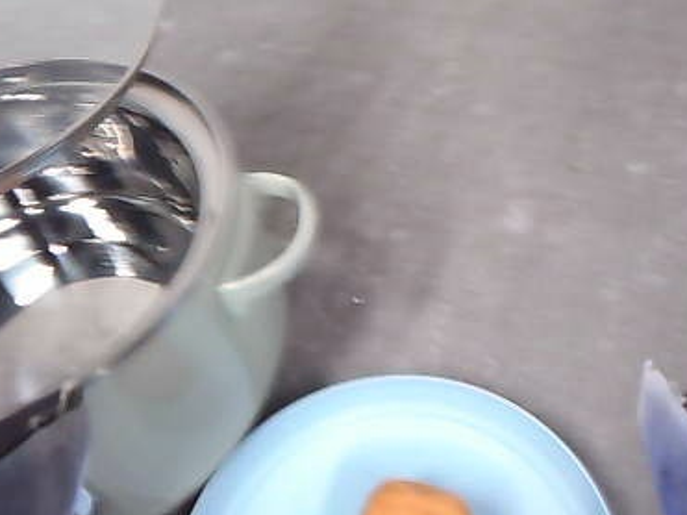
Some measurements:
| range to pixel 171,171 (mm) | 448 |
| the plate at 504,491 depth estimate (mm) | 405 |
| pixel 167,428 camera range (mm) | 370 |
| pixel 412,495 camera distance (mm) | 364 |
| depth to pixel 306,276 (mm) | 513 |
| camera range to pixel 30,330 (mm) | 492 |
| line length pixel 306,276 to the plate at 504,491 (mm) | 179 |
